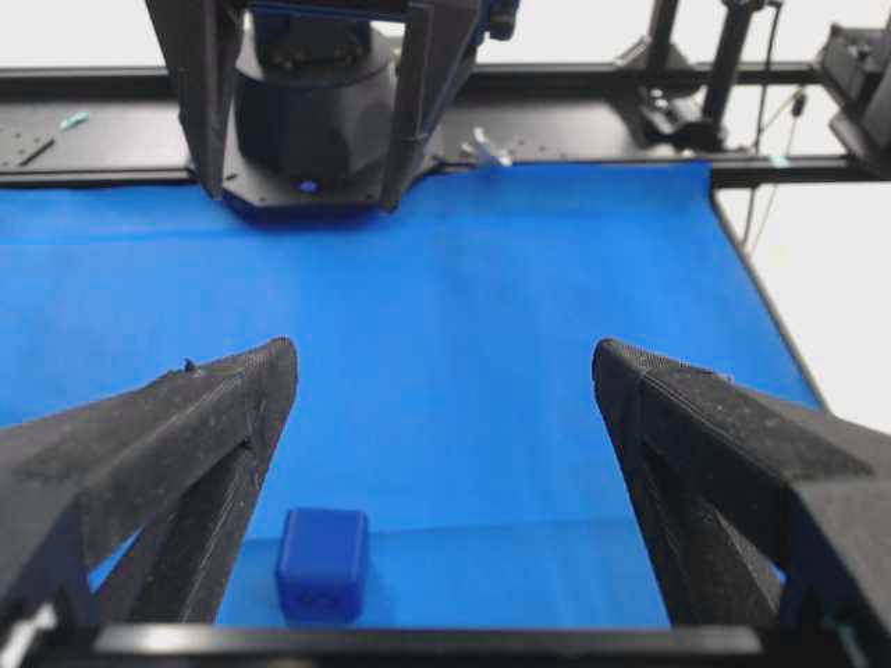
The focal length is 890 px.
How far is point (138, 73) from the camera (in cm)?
80.7
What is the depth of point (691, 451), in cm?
11.5
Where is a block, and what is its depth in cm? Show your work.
Pixel: (325, 562)
Edge pixels: (276, 565), (368, 568)
Span in pixels = √((368 - 276)² + (568 - 565)²) = 92 px
Real span ≈ 4.4 cm
Depth = focal length × real span / span in pixels = 890 × 4.4 / 92 = 42.6 cm
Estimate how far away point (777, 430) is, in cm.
10.7
